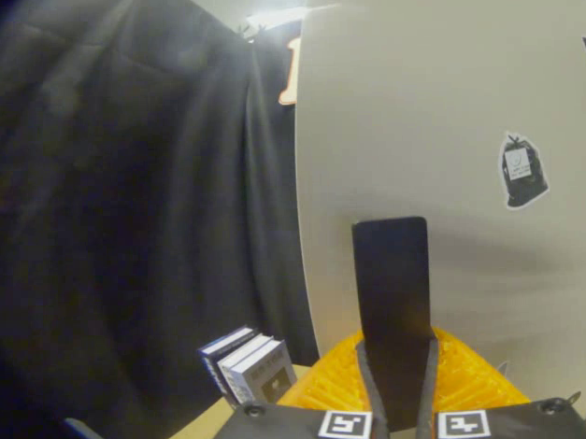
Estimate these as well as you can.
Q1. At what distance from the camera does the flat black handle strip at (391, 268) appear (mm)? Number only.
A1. 125

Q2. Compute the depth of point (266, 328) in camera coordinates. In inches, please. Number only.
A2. 37.1

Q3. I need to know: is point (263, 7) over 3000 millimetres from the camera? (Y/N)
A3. N

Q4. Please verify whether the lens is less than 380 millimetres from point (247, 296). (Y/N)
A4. N

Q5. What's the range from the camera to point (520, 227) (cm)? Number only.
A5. 16.4

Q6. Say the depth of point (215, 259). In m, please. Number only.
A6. 0.867

